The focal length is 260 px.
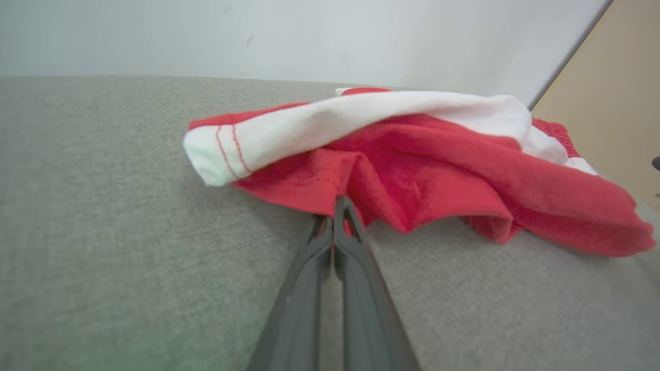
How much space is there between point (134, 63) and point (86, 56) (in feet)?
0.174

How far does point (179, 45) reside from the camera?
0.361 m

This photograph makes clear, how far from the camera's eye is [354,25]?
0.488 metres

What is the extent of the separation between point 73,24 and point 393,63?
0.544 m

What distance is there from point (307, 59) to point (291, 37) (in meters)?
0.049

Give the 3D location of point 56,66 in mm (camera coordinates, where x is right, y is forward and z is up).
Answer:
(-334, 297, 147)

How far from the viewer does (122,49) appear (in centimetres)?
32.7

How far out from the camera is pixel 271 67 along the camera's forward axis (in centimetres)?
45.4

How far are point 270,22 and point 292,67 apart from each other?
0.272 feet

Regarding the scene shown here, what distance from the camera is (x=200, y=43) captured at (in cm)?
37.4

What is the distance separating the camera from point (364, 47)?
0.527 meters

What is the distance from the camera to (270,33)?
0.420 m

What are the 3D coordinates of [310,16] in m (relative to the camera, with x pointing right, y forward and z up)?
(-0.032, 0.437, 0.285)

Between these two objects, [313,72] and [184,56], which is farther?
[313,72]

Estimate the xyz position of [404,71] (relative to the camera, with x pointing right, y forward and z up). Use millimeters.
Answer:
(179, 620, 271)

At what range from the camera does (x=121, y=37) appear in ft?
1.046

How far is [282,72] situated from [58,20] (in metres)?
0.298

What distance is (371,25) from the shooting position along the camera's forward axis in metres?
0.504

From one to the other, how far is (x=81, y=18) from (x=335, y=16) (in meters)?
0.361
